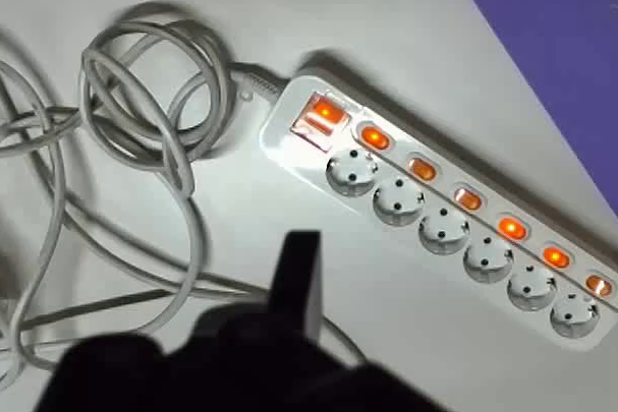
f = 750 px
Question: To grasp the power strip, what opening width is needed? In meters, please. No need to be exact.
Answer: The power strip is approximately 0.08 meters in width.

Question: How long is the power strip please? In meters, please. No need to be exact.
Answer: The longest visible dimension of the power strip is 0.32 meters.

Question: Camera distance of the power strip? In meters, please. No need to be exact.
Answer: The picture puts the power strip at a depth of 0.58 meters.

